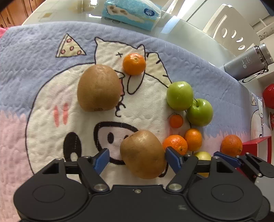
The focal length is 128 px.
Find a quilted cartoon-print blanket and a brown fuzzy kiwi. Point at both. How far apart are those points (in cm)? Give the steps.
Quilted cartoon-print blanket: pixel (43, 60), depth: about 15.4 cm
Brown fuzzy kiwi: pixel (143, 153), depth: about 14.1 cm
Difference in the image plane: about 21.7 cm
Depth difference = 15.4 - 14.1 = 1.3 cm
Total distance = sqrt(difference in the image plane^2 + depth difference^2) = sqrt(21.7^2 + 1.3^2) = 21.7 cm
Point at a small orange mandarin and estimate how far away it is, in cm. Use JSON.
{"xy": [134, 64], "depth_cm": 18.1}
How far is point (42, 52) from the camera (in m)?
0.154
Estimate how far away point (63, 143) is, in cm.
15.2
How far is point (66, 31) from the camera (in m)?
0.170
